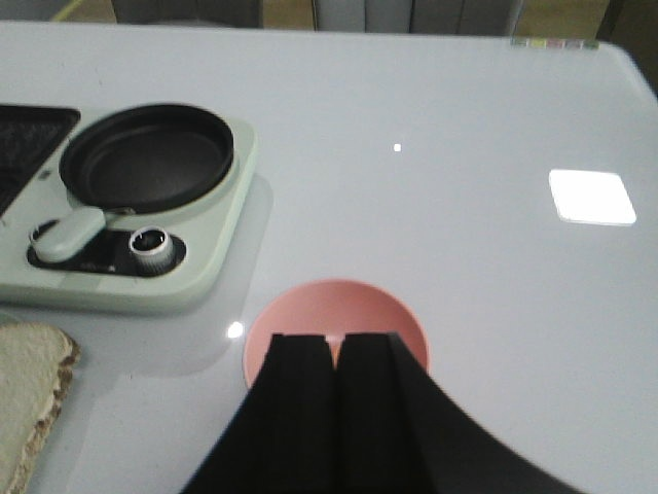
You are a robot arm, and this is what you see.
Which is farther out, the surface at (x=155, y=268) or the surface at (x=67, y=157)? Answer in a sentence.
Of the surface at (x=155, y=268) and the surface at (x=67, y=157), the more distant from the viewpoint is the surface at (x=67, y=157).
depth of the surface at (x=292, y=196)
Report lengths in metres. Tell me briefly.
The surface at (x=292, y=196) sits 0.572 m from the camera.
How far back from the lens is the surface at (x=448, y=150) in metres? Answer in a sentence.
From the lens, the surface at (x=448, y=150) is about 0.626 m away.
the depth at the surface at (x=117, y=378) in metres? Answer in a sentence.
The camera sees the surface at (x=117, y=378) at a depth of 0.422 m.
